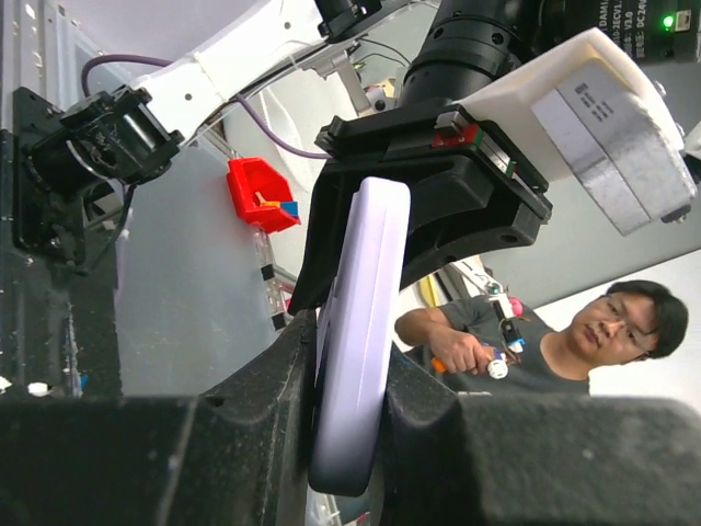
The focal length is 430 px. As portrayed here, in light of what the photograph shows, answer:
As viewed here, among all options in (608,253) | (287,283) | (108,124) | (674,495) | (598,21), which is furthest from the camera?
(608,253)

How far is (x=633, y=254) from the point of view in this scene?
2.132 meters

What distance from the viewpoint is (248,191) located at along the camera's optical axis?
0.834m

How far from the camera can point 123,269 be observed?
0.487 metres

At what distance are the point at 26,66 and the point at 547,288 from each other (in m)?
2.235

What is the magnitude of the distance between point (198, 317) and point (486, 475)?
1.949 ft

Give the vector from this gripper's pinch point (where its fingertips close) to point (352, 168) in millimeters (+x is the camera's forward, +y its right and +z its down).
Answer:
(64, 7, -67)

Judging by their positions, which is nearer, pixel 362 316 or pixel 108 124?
pixel 362 316

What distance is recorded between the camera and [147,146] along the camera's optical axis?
399 millimetres

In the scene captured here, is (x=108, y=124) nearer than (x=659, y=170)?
No

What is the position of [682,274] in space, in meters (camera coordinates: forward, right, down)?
(2.087, 1.678, 0.039)

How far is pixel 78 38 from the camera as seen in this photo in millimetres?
563

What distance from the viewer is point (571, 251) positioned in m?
2.158

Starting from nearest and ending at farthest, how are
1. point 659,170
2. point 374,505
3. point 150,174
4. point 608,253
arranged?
point 374,505, point 659,170, point 150,174, point 608,253

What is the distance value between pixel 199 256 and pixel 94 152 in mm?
257

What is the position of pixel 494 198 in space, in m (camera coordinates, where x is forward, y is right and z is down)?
(0.180, 0.064, -0.028)

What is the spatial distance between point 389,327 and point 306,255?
0.522ft

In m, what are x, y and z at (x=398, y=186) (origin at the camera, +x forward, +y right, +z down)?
(0.098, 0.013, -0.018)

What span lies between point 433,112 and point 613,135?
2.76 inches

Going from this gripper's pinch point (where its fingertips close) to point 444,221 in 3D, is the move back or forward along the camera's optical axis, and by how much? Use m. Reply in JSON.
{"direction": "forward", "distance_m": 0.046}

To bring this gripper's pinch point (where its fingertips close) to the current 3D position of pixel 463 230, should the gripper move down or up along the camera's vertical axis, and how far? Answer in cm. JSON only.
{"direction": "up", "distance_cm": 3.4}

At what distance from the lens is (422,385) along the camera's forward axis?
0.272 ft

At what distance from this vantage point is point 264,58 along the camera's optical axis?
41.7 centimetres

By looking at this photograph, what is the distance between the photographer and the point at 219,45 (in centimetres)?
39.6

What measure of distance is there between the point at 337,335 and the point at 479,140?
0.106m

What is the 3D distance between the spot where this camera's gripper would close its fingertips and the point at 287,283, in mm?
736
